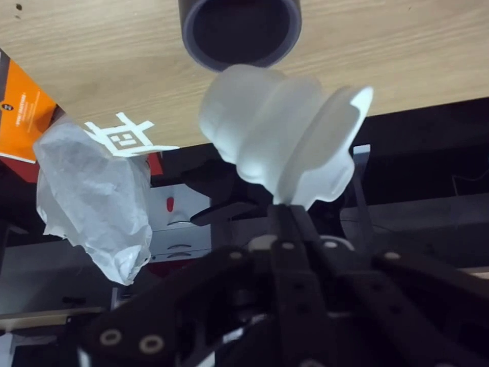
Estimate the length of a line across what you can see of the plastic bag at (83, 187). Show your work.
Physical size ≈ 26.6 cm
Endpoints: (35, 154), (151, 235)
Apparent size = √((151 − 35)² + (235 − 154)²) = 141 px
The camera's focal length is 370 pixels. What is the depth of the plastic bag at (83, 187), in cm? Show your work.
Distance = focal length × physical size ÷ apparent size = 370 × 26.6 ÷ 141 = 69.8 cm
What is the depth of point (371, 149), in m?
2.25
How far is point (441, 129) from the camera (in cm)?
211.3
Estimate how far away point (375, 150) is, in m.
2.26
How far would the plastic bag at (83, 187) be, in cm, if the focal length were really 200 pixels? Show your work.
Distance = focal length × physical size ÷ apparent size = 200 × 26.6 ÷ 141 = 37.7 cm
